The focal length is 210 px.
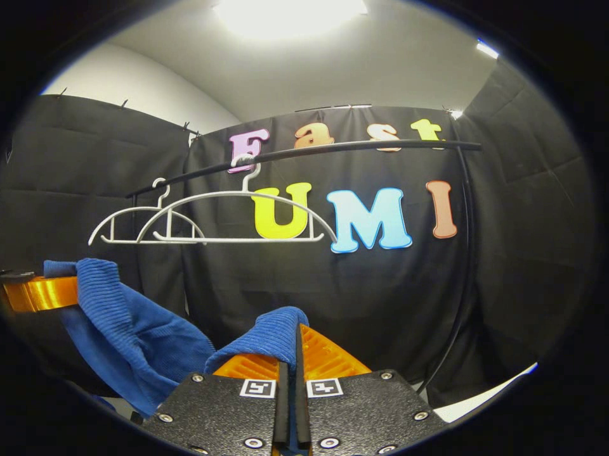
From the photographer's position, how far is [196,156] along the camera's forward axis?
3.703 ft

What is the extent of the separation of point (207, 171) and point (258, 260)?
58.8 cm

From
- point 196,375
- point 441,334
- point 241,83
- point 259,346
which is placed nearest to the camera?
point 196,375

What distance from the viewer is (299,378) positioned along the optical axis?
7.0 centimetres

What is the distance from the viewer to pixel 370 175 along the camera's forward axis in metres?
0.88

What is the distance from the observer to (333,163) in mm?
939

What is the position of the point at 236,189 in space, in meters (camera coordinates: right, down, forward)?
(-0.360, -0.236, 1.030)

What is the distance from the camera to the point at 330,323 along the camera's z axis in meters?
0.78

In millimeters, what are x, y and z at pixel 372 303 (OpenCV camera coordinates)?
(288, 357, 765)

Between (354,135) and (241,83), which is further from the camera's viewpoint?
(241,83)

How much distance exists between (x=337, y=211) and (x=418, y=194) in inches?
15.39

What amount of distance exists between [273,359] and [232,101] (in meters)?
2.80

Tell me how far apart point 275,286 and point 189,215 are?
0.68 m

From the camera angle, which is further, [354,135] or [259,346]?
[354,135]

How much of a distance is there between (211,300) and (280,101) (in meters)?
2.54

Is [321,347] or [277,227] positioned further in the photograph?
[277,227]

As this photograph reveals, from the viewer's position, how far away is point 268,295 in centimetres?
84.5

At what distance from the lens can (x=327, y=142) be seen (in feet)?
3.23

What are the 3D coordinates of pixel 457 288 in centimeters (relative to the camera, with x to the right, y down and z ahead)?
(72.4, 31.1, 70.9)

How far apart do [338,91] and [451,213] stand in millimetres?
2151

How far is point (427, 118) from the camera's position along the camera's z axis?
89.8 cm

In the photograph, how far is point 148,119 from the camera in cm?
82.7

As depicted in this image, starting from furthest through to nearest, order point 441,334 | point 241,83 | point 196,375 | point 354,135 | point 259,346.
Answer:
point 241,83
point 354,135
point 441,334
point 259,346
point 196,375
